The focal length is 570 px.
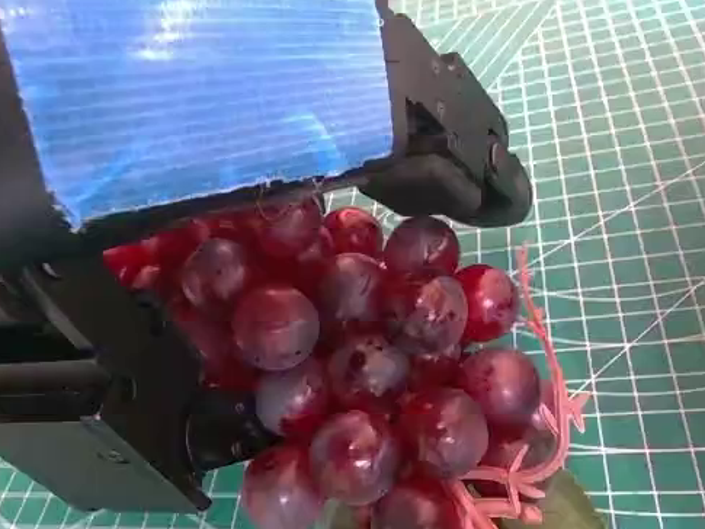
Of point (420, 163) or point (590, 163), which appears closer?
point (420, 163)

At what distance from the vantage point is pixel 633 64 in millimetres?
230

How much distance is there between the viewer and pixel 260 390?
10.4cm

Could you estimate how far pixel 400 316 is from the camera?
0.345 feet

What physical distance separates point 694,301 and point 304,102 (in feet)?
0.426

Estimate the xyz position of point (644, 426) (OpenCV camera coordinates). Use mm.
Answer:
(70, 39, 132)

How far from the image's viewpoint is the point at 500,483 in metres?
0.104

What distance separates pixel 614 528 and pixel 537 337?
5.3 cm

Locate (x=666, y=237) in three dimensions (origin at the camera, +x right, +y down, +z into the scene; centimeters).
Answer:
(9.5, -0.8, 16.8)

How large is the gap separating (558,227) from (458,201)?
79mm

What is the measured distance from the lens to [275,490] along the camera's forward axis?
97 mm

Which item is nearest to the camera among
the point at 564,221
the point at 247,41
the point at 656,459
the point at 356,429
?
the point at 247,41

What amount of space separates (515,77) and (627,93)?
0.050m

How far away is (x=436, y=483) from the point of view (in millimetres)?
97

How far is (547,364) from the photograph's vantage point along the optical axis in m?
0.149

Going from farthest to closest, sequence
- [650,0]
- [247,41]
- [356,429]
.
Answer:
[650,0], [356,429], [247,41]

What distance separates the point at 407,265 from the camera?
0.114 metres

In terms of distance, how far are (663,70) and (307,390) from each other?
0.204m

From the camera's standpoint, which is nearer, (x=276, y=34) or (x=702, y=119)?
(x=276, y=34)

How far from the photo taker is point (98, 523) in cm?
16.5

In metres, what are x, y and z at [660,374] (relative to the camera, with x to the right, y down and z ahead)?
(0.078, 0.028, 0.140)

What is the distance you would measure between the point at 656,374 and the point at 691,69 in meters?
0.140

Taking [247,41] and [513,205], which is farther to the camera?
[513,205]
